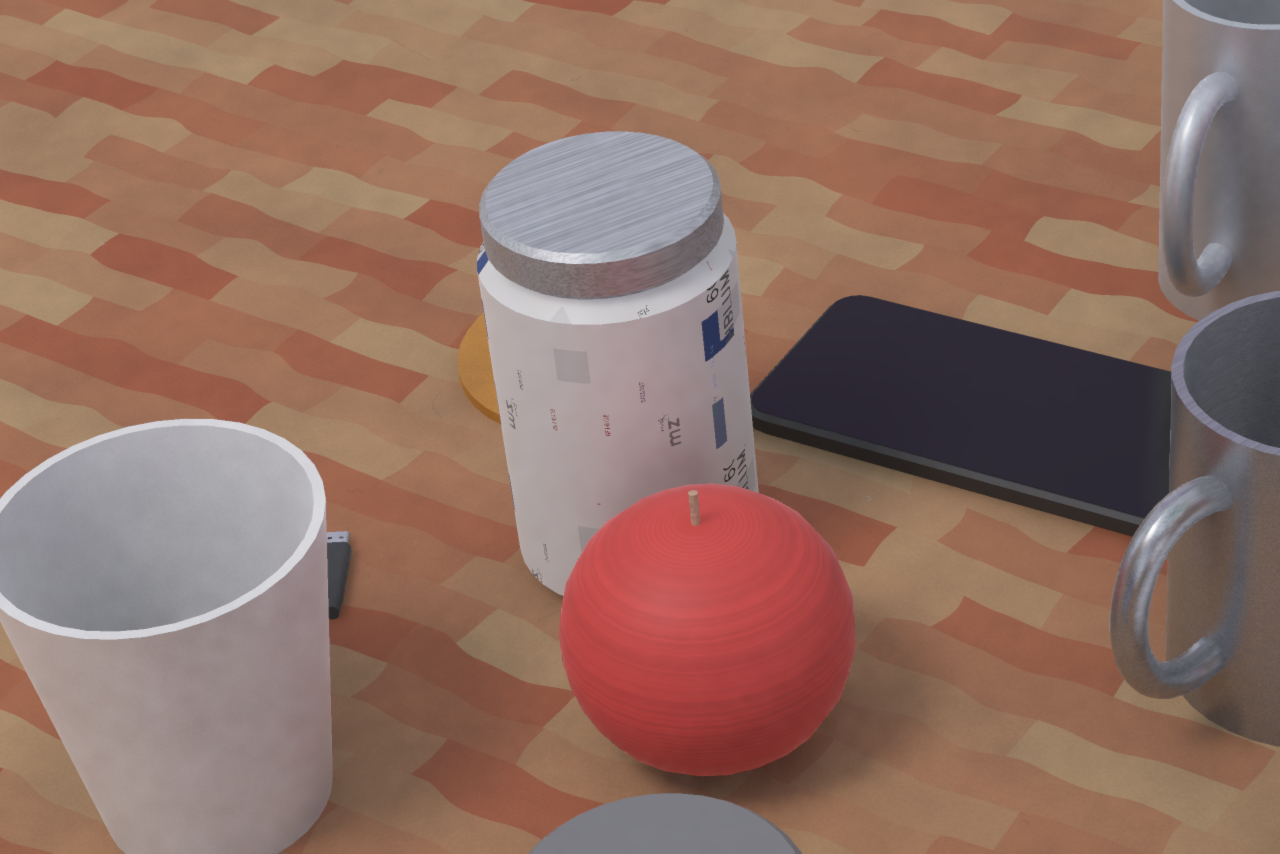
[request] Camera-to-cup near (195, 690) range? Reply in plain English.
[reply] Estimated at 71.1 centimeters.
[request] Which is farther from the spot the photo was taken from, point (503, 95) or the mug near (1215, 530)? Reply in plain English.
[reply] Point (503, 95) is the farther one.
[request] Estimate how far the jar near (611, 334) lies from the mug near (1215, 530) in the physical scene. Reply in plain English.
[reply] About 17.1 centimeters apart.
[request] Hey, which is nearer the camera, point (183, 220) or point (1187, 533)? Reply in plain English.
[reply] Point (1187, 533) is the nearer one.
[request] Need the farther of point (1012, 249) and the jar near (611, 334) from the camera. Reply in plain English.
[reply] That would be point (1012, 249).
[request] Along the viewing direction, how far away is point (1031, 303)? Reply in plain English.
[reply] It's 94.3 centimeters away.
[request] How far does the camera sit from point (1145, 211)? Reply in plain English.
[reply] Close to 98.2 centimeters.
[request] Tell me the distance between the cup near (195, 690) and point (490, 395). Reply in plain English.
[reply] It comes to 23.5 centimeters.
